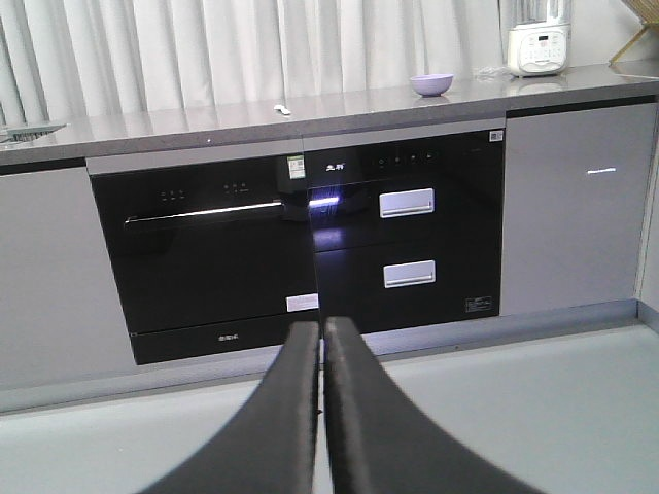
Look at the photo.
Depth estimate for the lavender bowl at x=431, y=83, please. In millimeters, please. Close to 1552 millimeters.
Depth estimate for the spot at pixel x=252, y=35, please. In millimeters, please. Close to 1891 millimeters.
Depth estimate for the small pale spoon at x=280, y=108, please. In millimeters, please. Close to 1608 millimeters.
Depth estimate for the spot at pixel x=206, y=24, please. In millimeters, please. Close to 1874 millimeters.
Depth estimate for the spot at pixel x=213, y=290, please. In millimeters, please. Close to 1552 millimeters.
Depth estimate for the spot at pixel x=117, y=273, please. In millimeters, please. Close to 1495 millimeters.
